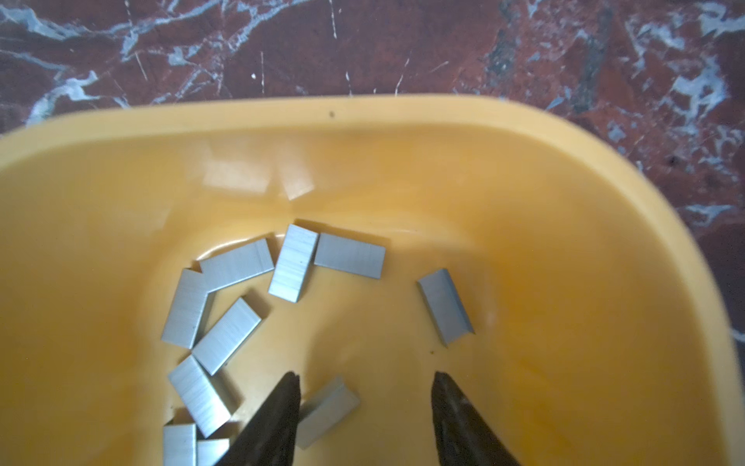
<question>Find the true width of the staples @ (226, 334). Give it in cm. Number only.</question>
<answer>1.2</answer>
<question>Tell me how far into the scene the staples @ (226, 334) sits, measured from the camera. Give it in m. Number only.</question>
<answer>0.102</answer>
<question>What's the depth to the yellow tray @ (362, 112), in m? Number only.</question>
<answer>0.051</answer>
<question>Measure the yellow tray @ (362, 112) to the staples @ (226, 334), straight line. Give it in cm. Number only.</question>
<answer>9.4</answer>
